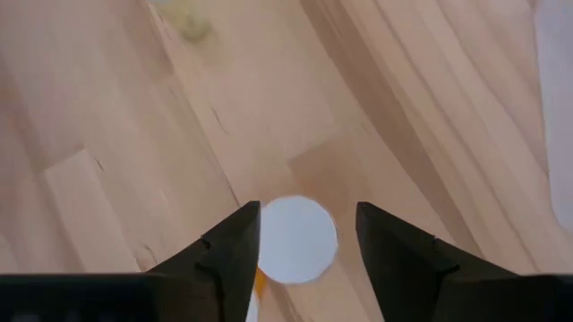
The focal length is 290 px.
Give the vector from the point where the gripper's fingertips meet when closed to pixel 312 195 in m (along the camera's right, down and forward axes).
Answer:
(0.010, 0.006, 0.106)

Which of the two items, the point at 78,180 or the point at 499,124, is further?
the point at 78,180

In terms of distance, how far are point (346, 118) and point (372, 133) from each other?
2.2cm

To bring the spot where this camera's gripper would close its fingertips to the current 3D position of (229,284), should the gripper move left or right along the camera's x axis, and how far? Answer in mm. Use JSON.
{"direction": "left", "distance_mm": 23}

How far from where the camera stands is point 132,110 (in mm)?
230

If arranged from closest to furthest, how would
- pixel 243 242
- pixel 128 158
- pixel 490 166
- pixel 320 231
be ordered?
1. pixel 243 242
2. pixel 320 231
3. pixel 490 166
4. pixel 128 158

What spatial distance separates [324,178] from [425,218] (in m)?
0.078

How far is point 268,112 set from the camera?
0.726 ft

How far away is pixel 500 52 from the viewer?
209mm

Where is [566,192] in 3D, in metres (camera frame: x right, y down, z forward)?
(0.196, 0.021, 0.200)

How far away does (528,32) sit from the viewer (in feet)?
0.681

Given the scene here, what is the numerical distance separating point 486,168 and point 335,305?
0.146 m

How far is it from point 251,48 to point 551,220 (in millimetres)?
249

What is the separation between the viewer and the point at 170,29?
232mm

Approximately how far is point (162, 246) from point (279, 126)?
0.422 ft

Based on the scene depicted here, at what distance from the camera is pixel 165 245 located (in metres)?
0.222

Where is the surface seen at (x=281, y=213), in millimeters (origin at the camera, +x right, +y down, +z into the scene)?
(-2, 26, 148)

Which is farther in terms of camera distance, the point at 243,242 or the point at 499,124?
the point at 499,124

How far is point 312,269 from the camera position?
14.4 cm

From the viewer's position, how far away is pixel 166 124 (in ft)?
0.746

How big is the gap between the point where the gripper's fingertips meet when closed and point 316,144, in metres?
0.113

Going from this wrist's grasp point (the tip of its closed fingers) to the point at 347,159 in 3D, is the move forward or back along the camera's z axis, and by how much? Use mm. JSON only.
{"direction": "forward", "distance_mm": 105}

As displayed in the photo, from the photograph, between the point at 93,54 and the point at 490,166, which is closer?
the point at 490,166

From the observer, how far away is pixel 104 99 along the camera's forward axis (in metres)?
0.233

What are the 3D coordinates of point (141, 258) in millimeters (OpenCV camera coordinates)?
(-110, 75, 222)

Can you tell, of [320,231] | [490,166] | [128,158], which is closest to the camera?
[320,231]

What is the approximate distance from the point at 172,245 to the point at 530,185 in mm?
264
